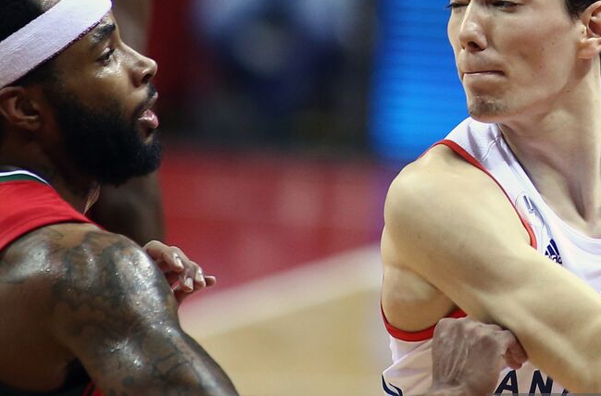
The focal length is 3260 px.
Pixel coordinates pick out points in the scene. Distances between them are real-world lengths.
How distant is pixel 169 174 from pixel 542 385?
1842 cm

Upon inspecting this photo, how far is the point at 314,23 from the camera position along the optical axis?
947 inches

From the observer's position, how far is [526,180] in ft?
21.3

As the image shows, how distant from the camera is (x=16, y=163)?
6043 mm

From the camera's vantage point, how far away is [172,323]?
545cm

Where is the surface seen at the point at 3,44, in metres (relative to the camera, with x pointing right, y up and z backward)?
(-0.53, 0.27, -5.87)

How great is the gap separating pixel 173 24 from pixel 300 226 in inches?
176

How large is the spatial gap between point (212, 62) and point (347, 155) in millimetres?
1493

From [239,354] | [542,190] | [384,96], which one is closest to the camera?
[542,190]

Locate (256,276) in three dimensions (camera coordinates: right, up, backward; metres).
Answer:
(-0.26, -0.46, -19.18)

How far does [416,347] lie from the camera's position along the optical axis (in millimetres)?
6481

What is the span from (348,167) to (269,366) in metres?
8.65

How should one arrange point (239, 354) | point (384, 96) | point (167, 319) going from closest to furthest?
point (167, 319), point (239, 354), point (384, 96)

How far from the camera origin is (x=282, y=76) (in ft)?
81.5

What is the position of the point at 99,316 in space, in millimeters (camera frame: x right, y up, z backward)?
(-331, -196, -5393)

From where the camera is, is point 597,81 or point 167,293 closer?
point 167,293

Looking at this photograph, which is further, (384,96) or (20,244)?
(384,96)

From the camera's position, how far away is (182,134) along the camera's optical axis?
26091 millimetres

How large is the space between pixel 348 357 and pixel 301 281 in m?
2.46

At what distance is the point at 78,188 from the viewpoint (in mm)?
6196

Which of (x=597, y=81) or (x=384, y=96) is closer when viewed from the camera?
(x=597, y=81)

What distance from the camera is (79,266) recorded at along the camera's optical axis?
5.46m

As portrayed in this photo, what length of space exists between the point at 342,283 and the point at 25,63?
1255 centimetres
